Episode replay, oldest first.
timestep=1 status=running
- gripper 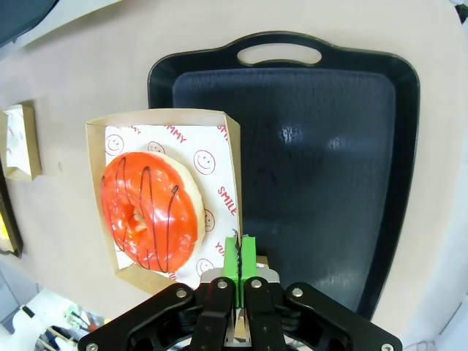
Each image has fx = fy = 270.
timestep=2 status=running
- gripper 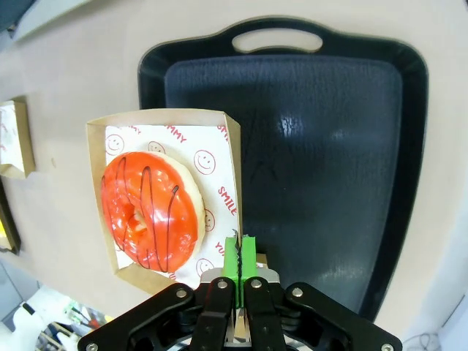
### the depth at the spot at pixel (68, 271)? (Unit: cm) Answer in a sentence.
The spot at pixel (68, 271) appears at a camera distance of 46.8 centimetres.

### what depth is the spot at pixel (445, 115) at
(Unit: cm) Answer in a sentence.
The image puts the spot at pixel (445, 115) at a depth of 20.8 centimetres.

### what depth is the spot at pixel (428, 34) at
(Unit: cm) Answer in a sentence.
The distance from the camera to the spot at pixel (428, 34) is 18.6 centimetres.

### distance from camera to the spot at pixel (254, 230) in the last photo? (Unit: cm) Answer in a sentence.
In camera coordinates, the spot at pixel (254, 230) in the last photo has a depth of 30.4 centimetres.

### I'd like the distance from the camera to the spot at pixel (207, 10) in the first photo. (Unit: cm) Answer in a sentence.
Looking through the camera, the spot at pixel (207, 10) in the first photo is about 25.5 centimetres away.

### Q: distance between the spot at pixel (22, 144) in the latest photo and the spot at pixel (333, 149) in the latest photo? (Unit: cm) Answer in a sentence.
distance from the spot at pixel (22, 144) in the latest photo to the spot at pixel (333, 149) in the latest photo is roughly 47.9 centimetres

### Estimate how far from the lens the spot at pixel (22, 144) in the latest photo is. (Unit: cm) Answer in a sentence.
The z-distance from the camera to the spot at pixel (22, 144) in the latest photo is 35.0 centimetres.

